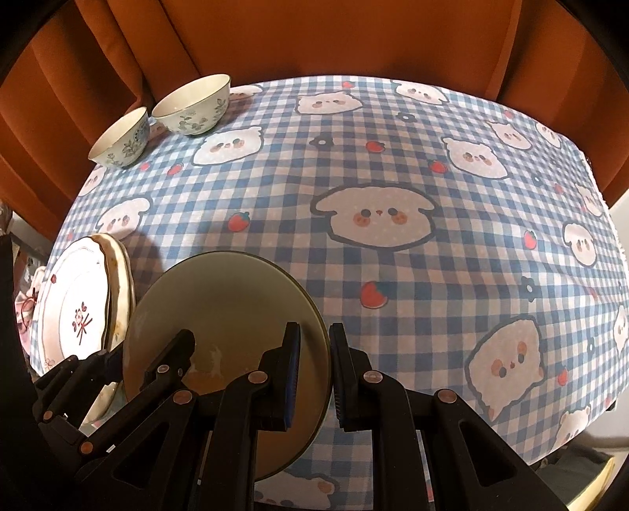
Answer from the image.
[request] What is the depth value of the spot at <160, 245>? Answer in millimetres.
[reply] approximately 223 mm
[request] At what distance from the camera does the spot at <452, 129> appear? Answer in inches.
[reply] approximately 10.8 in
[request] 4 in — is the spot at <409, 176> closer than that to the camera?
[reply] no
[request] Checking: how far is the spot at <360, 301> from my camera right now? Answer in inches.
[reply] approximately 7.3 in
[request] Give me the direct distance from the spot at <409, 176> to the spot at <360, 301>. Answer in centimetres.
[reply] approximately 15.1 cm
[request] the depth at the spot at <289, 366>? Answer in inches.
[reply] approximately 3.3 in
